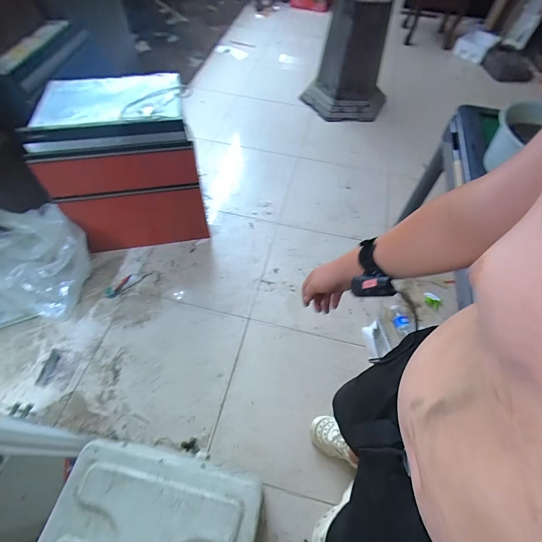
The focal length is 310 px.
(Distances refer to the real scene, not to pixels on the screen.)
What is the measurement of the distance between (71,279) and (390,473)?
143.7 centimetres

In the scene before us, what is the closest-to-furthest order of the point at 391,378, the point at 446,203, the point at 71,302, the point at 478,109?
the point at 446,203
the point at 391,378
the point at 478,109
the point at 71,302

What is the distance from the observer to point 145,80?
4.068 feet

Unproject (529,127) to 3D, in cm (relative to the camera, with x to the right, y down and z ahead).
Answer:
(70.3, -39.0, 85.1)

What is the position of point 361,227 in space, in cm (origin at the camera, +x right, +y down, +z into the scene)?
(48.0, -23.0, 165.7)

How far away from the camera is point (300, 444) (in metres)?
1.15

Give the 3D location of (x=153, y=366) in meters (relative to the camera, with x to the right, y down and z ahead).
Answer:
(-0.480, 0.388, 1.274)

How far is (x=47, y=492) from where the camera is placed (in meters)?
0.88

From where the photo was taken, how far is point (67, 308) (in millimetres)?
1340

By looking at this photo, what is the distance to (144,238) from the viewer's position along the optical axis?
1.58m

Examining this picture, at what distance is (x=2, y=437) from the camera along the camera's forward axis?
0.72 m

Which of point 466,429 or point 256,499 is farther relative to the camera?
point 256,499

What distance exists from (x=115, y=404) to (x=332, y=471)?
84.0cm

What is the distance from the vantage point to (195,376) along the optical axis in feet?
4.18

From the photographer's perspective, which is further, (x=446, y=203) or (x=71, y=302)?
(x=71, y=302)

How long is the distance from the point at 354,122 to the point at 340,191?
0.62 metres

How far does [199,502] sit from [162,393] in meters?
0.78

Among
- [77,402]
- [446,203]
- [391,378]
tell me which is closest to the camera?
[446,203]

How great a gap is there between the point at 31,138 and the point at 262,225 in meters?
1.00

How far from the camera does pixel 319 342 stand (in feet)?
4.48

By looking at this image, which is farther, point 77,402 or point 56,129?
point 77,402

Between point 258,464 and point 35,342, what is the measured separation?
103.5 cm

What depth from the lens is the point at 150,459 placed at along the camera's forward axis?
55.5cm
